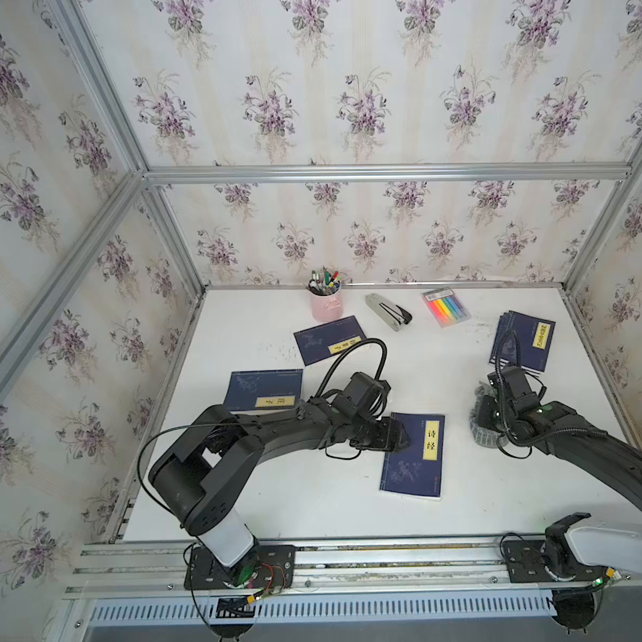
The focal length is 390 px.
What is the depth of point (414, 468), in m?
0.86
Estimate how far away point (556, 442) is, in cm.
59.6
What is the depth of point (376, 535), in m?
0.78
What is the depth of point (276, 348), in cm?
108.6
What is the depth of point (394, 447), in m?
0.78
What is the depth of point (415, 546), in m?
0.78
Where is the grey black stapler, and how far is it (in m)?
(394, 319), 1.119 m
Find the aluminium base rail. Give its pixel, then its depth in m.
(476, 564), 0.764 m
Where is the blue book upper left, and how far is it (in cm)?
(318, 343), 108.6 cm
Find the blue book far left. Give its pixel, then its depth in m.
(252, 391), 0.984 m
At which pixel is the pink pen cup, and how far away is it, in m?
(326, 310), 1.081 m
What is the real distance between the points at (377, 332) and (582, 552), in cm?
68.6
